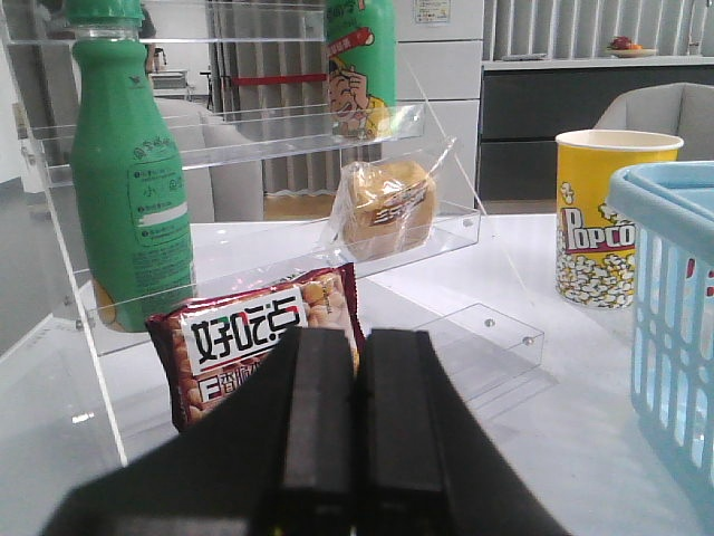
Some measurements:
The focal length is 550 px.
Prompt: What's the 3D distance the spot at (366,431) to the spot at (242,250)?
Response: 74.0 centimeters

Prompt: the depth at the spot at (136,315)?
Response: 34.1 centimeters

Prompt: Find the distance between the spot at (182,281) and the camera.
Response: 36.3 centimeters

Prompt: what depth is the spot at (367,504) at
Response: 6.9 centimeters

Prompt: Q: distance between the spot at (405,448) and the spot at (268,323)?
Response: 27.9 centimeters

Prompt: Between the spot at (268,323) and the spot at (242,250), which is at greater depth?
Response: the spot at (242,250)

